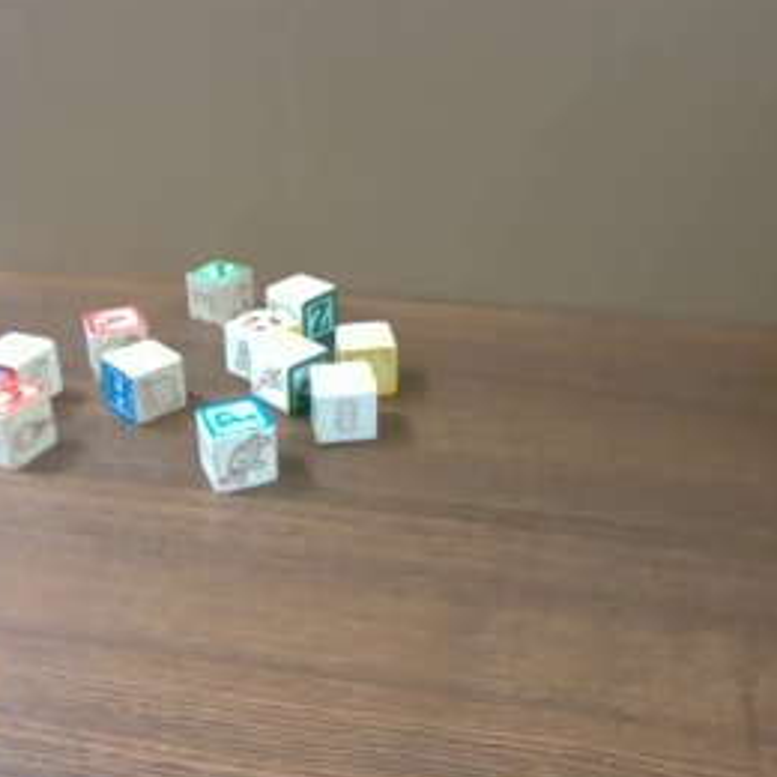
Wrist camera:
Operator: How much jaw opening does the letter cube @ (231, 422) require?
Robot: 0.032 m
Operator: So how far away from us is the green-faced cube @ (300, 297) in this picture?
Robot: 0.554 m
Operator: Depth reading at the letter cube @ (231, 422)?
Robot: 0.434 m
